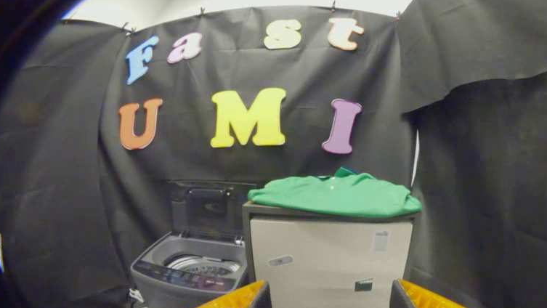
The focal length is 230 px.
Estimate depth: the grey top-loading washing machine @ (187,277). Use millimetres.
Roughly 532 mm.
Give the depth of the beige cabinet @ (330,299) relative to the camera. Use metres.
Roughly 0.43 m.
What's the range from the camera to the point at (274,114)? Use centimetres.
Roughly 111 cm.
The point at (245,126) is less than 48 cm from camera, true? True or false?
False.
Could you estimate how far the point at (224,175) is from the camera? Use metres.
Roughly 1.13 m.
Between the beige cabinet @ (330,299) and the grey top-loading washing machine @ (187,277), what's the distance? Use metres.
Roughly 0.39 m.
